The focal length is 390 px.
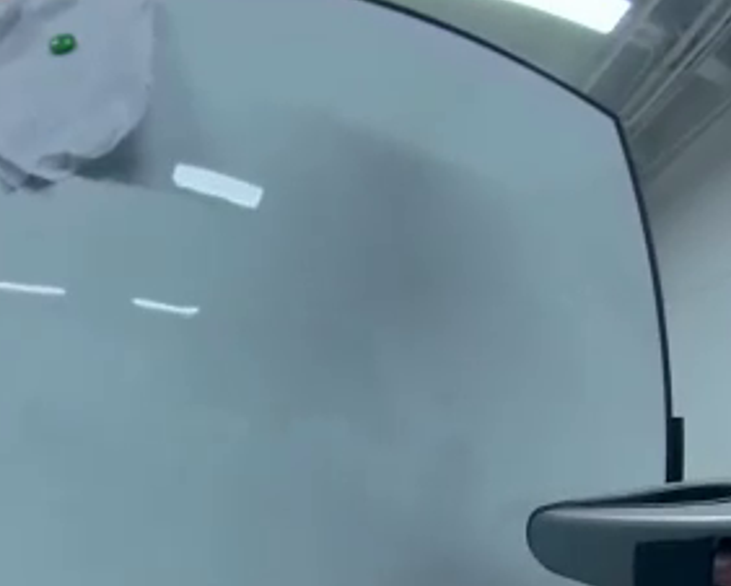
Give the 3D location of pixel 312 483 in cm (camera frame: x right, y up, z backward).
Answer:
(-4.3, -16.2, -30.5)

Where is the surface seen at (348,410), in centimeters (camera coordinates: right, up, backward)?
(-1.4, -10.5, -34.1)

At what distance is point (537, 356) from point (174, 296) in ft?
1.311

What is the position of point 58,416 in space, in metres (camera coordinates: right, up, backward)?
(-0.244, -0.086, -0.243)

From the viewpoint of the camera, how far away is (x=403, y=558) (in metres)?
0.313

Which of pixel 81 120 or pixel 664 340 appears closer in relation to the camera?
pixel 81 120

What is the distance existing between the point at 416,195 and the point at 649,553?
40.6cm

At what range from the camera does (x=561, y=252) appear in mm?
531

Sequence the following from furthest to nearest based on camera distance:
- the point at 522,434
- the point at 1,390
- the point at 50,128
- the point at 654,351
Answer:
the point at 654,351 → the point at 522,434 → the point at 50,128 → the point at 1,390

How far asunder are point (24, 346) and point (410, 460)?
0.362 m

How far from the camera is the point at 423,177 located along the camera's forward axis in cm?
47.0

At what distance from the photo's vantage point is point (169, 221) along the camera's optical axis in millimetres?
337

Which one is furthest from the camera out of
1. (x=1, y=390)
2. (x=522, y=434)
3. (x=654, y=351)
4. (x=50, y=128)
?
(x=654, y=351)

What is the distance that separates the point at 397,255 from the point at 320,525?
276 millimetres

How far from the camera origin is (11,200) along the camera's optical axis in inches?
11.26

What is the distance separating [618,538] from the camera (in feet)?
0.351

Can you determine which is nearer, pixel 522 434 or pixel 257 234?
pixel 257 234

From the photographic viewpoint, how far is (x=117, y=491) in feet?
0.790

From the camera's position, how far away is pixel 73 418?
24.7cm

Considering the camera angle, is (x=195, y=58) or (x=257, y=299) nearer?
(x=257, y=299)

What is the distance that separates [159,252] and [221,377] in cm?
12.6

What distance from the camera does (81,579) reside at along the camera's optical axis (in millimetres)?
201

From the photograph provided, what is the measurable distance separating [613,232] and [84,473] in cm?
75.7
